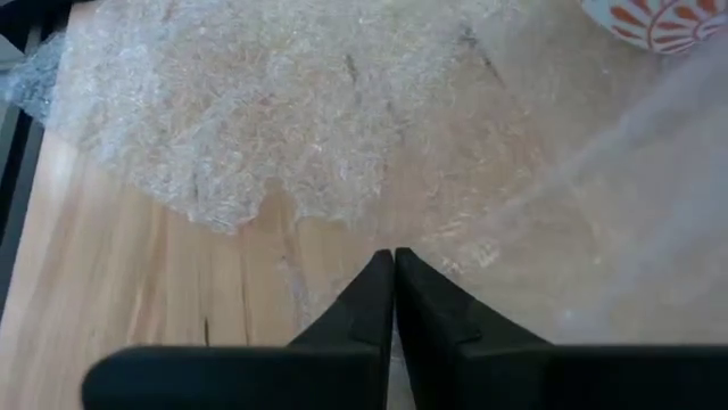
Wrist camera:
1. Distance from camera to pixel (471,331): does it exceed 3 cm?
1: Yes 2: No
1
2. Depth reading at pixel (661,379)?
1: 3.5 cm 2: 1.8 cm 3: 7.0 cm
1
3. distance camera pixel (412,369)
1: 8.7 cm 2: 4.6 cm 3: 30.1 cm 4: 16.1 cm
1
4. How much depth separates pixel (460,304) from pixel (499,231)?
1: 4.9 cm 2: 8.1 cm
1
